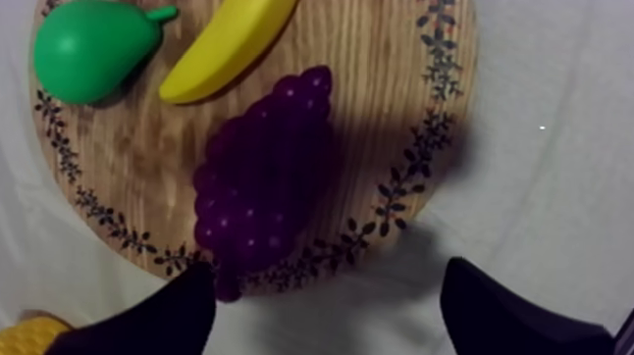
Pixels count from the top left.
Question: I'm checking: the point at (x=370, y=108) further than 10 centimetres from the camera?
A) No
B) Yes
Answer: B) Yes

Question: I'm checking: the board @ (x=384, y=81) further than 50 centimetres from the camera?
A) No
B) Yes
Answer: A) No

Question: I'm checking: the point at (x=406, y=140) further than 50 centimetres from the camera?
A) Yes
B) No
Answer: B) No

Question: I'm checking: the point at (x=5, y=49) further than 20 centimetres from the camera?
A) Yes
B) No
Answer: A) Yes

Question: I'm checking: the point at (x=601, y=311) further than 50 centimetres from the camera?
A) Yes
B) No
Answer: B) No

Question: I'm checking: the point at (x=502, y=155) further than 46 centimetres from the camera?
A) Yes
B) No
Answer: B) No

